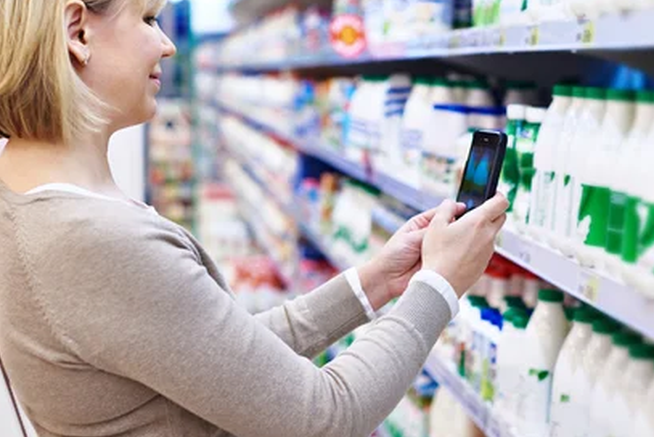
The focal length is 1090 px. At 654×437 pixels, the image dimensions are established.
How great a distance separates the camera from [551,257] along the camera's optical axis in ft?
5.59

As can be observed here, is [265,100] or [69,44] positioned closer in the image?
[69,44]

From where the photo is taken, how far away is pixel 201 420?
159 cm

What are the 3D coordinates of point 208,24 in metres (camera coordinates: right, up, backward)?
(-1.17, 1.91, -10.79)

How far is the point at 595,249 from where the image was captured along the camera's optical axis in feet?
5.15

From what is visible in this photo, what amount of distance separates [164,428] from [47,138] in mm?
452

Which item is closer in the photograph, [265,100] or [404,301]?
[404,301]

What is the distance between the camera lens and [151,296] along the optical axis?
4.67 ft

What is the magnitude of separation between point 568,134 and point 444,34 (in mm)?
655

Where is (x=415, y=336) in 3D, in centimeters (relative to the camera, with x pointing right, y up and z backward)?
(13, -17, -157)

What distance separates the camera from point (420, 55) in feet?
8.38

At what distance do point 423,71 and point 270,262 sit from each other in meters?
3.14

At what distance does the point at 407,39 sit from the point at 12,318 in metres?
1.49

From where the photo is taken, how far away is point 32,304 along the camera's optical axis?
4.91 ft

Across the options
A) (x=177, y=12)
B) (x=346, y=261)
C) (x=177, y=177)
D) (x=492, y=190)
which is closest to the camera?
(x=492, y=190)

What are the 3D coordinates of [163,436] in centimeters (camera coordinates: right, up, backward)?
(-23, -31, -157)

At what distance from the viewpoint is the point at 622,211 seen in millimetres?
1477

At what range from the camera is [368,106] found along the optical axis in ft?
11.1

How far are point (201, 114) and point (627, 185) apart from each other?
41.7ft

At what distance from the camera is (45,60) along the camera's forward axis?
1524mm

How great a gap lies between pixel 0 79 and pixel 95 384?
45 cm

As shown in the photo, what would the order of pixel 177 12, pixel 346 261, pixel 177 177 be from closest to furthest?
pixel 346 261 → pixel 177 177 → pixel 177 12

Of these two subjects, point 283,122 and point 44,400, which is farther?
point 283,122
